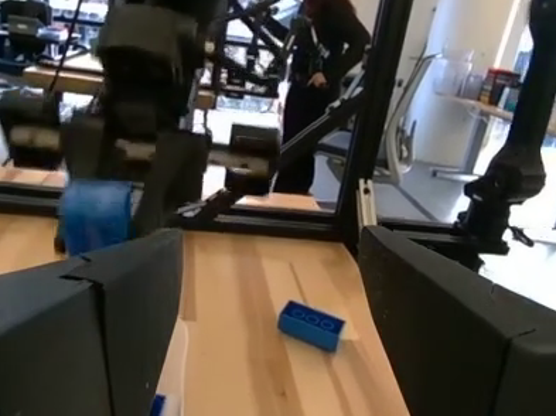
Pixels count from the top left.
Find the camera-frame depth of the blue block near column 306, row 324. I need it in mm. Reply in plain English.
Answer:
Measured from the camera, the blue block near column 306, row 324 is 480 millimetres away.
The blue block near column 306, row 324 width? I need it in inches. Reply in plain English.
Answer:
The span of the blue block near column 306, row 324 from edge to edge is 1.4 inches.
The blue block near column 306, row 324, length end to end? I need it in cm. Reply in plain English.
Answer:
Along its longest axis, the blue block near column 306, row 324 measures 6.5 centimetres.
